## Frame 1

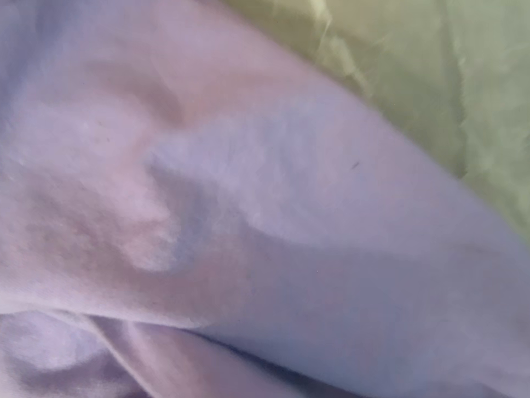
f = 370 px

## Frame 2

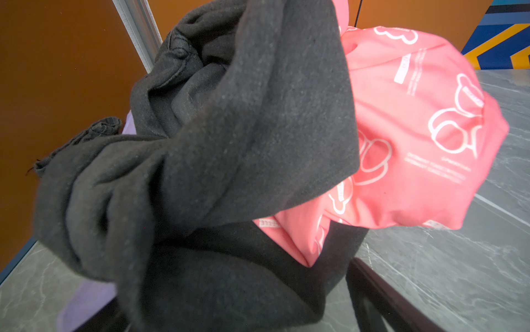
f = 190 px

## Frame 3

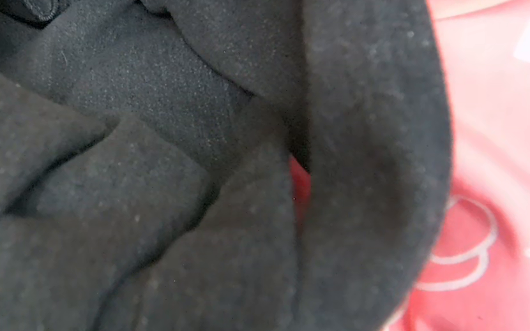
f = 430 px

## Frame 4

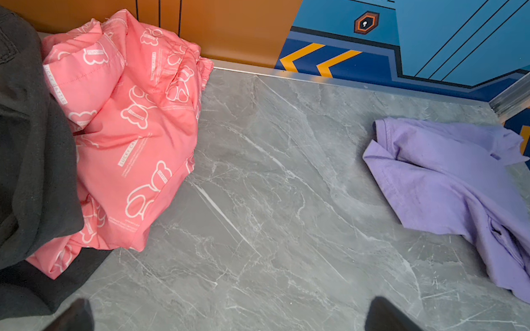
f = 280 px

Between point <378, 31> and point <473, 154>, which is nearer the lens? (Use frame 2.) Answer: point <473, 154>
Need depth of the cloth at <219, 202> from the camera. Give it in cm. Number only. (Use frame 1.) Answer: 12.8
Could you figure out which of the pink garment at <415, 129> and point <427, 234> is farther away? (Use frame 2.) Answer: point <427, 234>
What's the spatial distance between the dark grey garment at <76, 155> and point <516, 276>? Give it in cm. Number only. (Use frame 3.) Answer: 12.2
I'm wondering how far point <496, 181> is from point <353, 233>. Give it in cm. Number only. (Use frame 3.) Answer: 8.7
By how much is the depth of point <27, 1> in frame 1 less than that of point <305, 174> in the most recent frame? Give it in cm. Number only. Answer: 34.8
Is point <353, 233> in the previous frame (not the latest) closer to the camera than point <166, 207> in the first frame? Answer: yes
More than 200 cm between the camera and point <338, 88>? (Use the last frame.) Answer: no
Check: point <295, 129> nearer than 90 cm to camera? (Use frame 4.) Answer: yes
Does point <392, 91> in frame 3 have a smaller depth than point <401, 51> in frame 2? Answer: yes
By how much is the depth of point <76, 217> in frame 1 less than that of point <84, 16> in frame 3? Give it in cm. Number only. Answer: 5.2
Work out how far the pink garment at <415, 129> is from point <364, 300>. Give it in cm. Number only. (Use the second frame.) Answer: 8.9
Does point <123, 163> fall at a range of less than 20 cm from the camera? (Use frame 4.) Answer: no
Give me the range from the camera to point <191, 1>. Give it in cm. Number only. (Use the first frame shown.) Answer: 15.1
